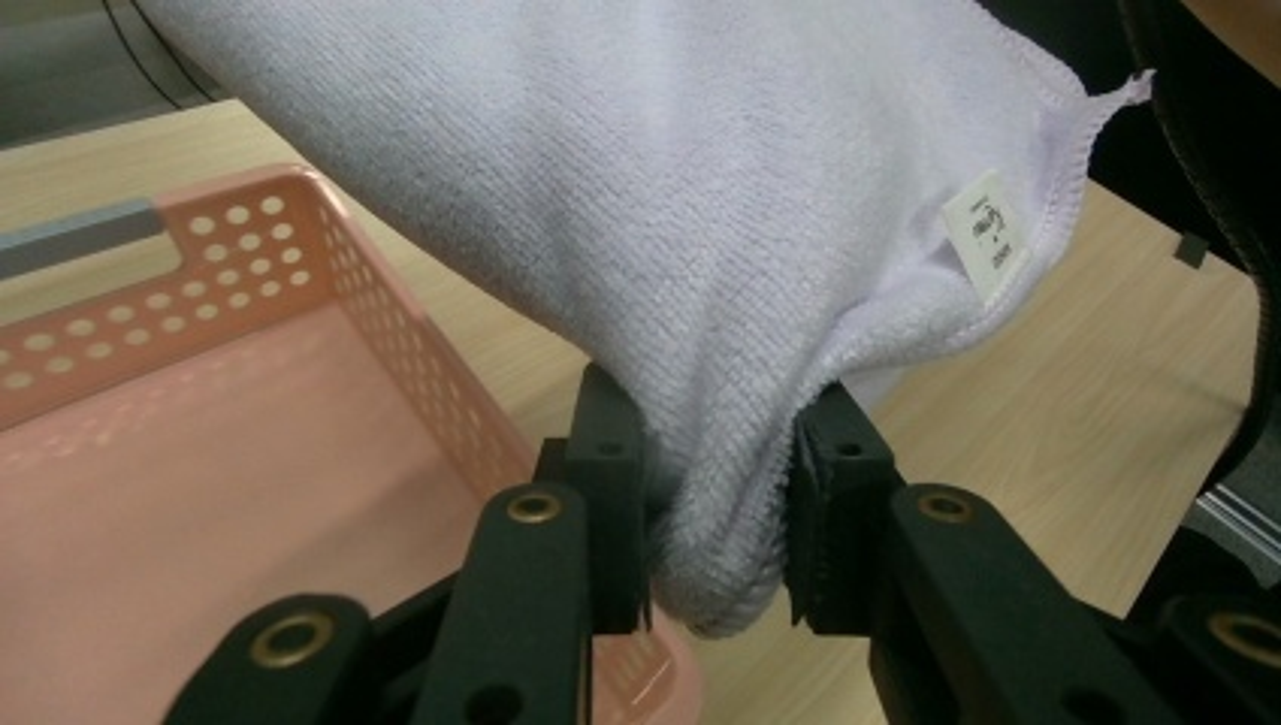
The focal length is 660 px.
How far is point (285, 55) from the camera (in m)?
0.09
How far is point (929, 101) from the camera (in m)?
0.13
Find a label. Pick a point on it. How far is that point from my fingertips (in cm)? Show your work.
Where the fingertips would meet: at (696, 406), depth ~ 11.4 cm
Label: at (983, 237), depth ~ 11.7 cm
Forward = object depth - fingertip depth = 11.7 - 11.4 = 0.3 cm
Right of the fingertips ~ 5.2 cm
Down from the fingertips ~ -3.0 cm
Distance = sqrt(forward**2 + right**2 + down**2) = sqrt(0.3**2 + 5.2**2 + (-3.0)**2) = 6.0 cm
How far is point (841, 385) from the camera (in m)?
0.10
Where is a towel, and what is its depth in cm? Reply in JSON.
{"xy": [726, 499], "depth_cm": 8.8}
